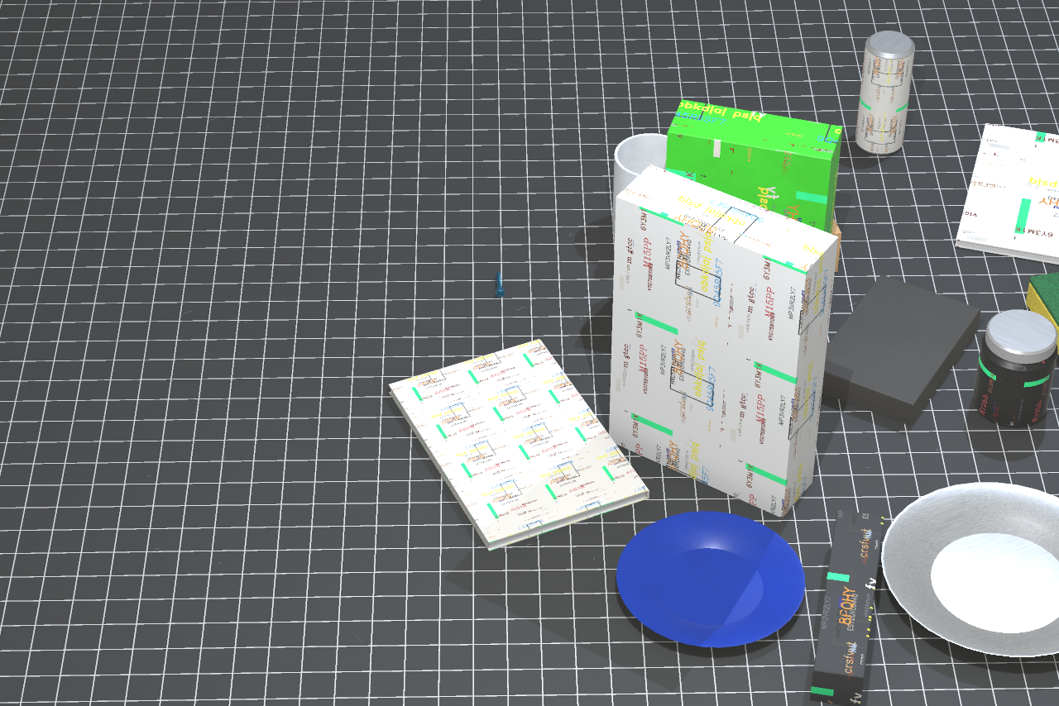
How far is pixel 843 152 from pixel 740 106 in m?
0.140

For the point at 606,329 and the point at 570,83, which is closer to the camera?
the point at 606,329

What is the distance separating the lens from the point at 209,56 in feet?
9.273

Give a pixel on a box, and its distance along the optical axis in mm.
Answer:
[719, 337], 2159 mm

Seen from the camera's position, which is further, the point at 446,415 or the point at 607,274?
the point at 607,274

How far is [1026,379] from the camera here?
7.535 feet

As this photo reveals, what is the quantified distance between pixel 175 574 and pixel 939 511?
702 millimetres

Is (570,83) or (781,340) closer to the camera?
(781,340)

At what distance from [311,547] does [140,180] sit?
0.605 metres

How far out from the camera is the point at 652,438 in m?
2.287

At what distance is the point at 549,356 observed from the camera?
2.403 metres

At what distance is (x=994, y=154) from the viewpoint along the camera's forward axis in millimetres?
2664

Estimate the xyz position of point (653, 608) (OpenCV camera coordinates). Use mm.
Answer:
(110, 227, 2145)

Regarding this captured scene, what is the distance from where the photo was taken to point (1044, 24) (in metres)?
2.879

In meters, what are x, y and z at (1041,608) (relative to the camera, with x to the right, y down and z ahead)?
(0.456, 0.227, 2.155)

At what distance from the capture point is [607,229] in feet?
8.457

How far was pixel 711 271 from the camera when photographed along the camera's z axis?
2118 mm

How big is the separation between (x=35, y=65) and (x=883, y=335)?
1.060 m
